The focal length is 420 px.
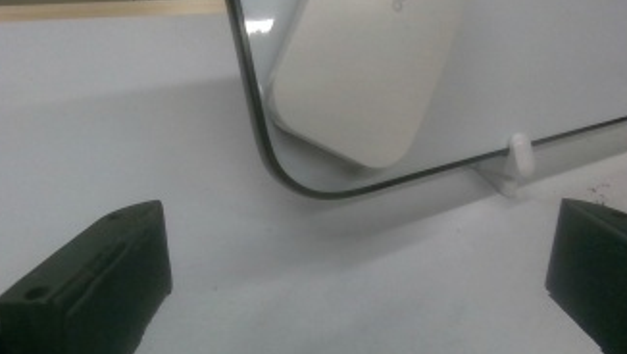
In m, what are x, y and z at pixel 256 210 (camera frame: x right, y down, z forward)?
(-0.029, 0.017, 0.214)

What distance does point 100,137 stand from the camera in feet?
0.80

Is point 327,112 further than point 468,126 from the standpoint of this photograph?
No

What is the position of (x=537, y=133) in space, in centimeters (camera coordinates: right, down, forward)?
(12.2, -2.4, 22.6)

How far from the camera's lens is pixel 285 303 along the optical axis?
17.8 cm

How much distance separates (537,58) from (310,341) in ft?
0.61

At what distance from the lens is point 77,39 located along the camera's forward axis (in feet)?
1.05

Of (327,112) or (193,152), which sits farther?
(193,152)

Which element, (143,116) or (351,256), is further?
(143,116)

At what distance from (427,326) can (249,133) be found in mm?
154

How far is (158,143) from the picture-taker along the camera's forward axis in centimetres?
24.5

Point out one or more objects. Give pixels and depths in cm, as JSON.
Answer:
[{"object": "whiteboard", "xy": [585, 39], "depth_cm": 23.9}, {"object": "eraser", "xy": [362, 58], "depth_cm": 16.9}]

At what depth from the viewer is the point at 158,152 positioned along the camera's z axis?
23.9 cm

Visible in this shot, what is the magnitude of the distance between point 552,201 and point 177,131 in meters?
0.23

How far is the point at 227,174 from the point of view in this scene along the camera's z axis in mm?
233

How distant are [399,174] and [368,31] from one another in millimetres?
64

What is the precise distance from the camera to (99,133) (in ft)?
0.81

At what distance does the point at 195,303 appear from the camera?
173 millimetres
